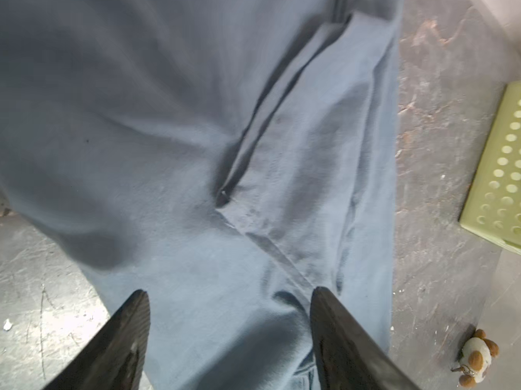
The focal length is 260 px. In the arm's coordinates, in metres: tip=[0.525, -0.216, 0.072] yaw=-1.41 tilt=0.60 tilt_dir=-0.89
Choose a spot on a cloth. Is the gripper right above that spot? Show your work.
Cloth: pixel (165, 82)
Spot straight below the gripper: (177, 246)
Error right in the picture ≈ -0.003 m
Error up in the picture ≈ 0.079 m
Picture right, in the arm's axes = (cos(yaw), sin(yaw)) = (cos(-1.41), sin(-1.41)) = (0.160, -0.987)
Picture up, in the arm's axes = (-sin(yaw), cos(yaw)) = (0.987, 0.160)
Move = error right * picture right + error up * picture up = -0.003 * (0.160, -0.987) + 0.079 * (0.987, 0.160) = (0.077, 0.016) m
Goal = tip + move = (0.525, -0.216) + (0.077, 0.016) = (0.602, -0.200) m
Length of the move = sqrt(0.077^2 + 0.016^2) = 0.079 m
Lined up (within 0.02 m)? 0.079 >= 0.02, so no
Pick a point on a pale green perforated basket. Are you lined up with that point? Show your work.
Pale green perforated basket: pixel (513, 213)
Spot straight below the gripper: (177, 246)
Error right in the picture ≈ 0.389 m
Error up in the picture ≈ -0.045 m, ignoring height (the point only appears above the landing spot because of the viewpoint)
Picture right, in the arm's axes = (cos(yaw), sin(yaw)) = (cos(-1.41), sin(-1.41)) = (0.160, -0.987)
Picture up, in the arm's axes = (-sin(yaw), cos(yaw)) = (0.987, 0.160)
Move = error right * picture right + error up * picture up = 0.389 * (0.160, -0.987) + (-0.045) * (0.987, 0.160) = (0.018, -0.391) m
Goal = tip + move = (0.525, -0.216) + (0.018, -0.391) = (0.543, -0.607) m
Length of the move = sqrt(0.018^2 + (-0.391)^2) = 0.391 m
Lined up (within 0.02 m)? 0.391 >= 0.02, so no
